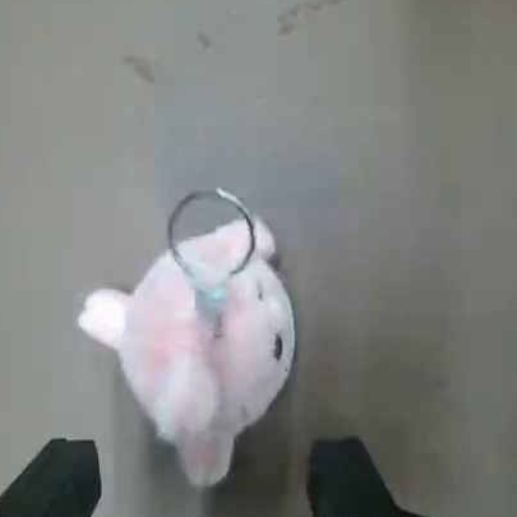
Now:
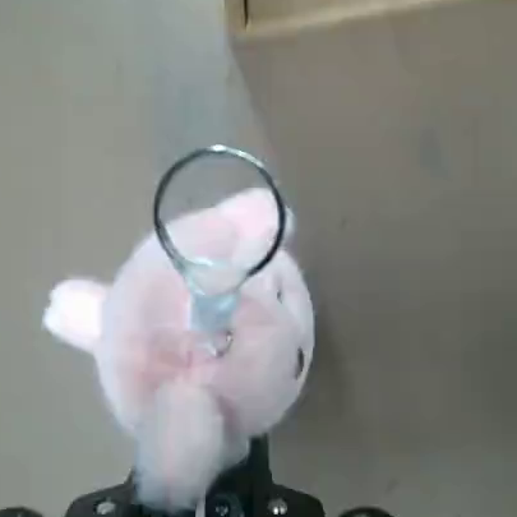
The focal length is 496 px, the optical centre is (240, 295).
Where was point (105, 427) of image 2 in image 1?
[57, 176]
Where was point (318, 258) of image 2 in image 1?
[423, 18]
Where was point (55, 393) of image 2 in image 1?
[0, 114]
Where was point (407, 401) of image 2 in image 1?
[497, 250]
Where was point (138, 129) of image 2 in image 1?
out of view
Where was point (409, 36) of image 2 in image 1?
out of view
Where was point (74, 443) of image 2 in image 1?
[9, 189]
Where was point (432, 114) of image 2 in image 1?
out of view
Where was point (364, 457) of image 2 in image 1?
[413, 312]
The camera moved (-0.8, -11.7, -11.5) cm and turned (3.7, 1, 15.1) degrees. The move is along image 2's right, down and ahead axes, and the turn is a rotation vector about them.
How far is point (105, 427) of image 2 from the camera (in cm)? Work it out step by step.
In image 1: (57, 176)
Lens distortion: small
With the camera's turn undone = (57, 176) rotated by (-3.7, -1, -15.1) degrees = (29, 261)
Disparity in y = 261 - 427 = -166 px
Pixels from centre = 261 - 295 = -34 px
Depth = (focal length * move down - pixels from centre * move ahead) / disparity = (496 * (-11.7) - (-34) * (-11.5)) / (-166) = (-5803.2 - 391) / (-166) = -6194.2 / (-166) = 37.3 cm
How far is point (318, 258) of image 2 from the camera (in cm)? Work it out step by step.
In image 1: (423, 18)
Lens distortion: small
With the camera's turn undone = (423, 18) rotated by (-3.7, -1, -15.1) degrees = (336, 25)
Disparity in y = 25 - 258 = -233 px
Pixels from centre = 25 - 295 = -270 px
Depth = (focal length * move down - pixels from centre * move ahead) / disparity = (496 * (-11.7) - (-270) * (-11.5)) / (-233) = (-5803.2 - 3105) / (-233) = -8908.2 / (-233) = 38.2 cm
